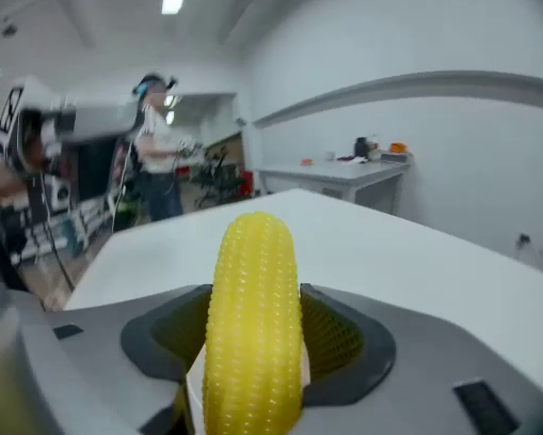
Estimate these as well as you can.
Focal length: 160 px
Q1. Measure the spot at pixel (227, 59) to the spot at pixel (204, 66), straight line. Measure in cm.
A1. Around 52.4 centimetres

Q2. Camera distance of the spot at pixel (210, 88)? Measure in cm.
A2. Around 231.5 centimetres

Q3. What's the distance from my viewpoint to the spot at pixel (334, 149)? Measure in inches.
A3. Around 70.1 inches

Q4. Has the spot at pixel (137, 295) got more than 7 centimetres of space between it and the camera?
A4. Yep

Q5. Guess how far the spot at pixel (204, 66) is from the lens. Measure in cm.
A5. Around 208.5 centimetres

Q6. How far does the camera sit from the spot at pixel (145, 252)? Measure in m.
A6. Around 0.263 metres

